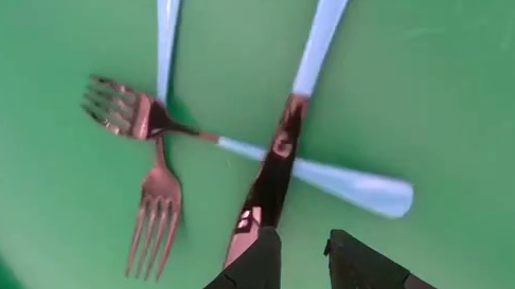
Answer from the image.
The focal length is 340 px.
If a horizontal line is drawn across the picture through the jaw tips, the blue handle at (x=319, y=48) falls above it.
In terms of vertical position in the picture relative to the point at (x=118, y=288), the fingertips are further up.
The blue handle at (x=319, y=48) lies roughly 89 mm from the fingertips.
